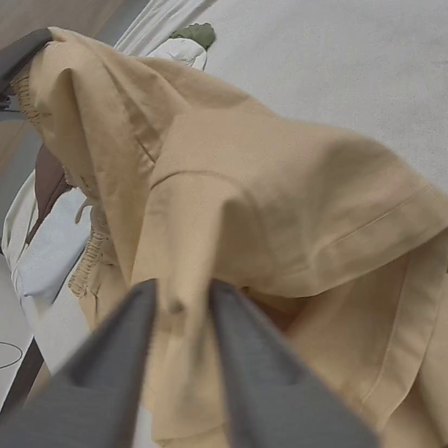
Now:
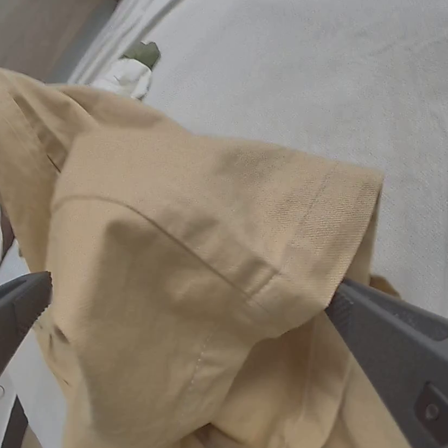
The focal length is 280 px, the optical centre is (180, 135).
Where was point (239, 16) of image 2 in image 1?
[305, 8]
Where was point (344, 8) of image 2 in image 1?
[416, 14]
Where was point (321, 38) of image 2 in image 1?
[395, 40]
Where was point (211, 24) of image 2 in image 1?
[274, 12]
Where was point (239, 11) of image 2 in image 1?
[305, 3]
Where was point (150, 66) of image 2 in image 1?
[206, 48]
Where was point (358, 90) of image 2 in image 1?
[431, 93]
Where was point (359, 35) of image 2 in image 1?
[432, 43]
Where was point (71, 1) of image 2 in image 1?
out of view
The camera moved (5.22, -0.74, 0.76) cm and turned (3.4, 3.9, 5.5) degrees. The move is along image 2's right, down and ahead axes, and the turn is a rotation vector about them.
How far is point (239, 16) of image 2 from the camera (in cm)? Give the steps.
In image 1: (305, 8)
Lens distortion: too large to triangulate
Depth ≈ 36.6 cm
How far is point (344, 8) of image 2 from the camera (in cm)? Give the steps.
In image 1: (416, 14)
Lens distortion: too large to triangulate
Depth ≈ 23.0 cm
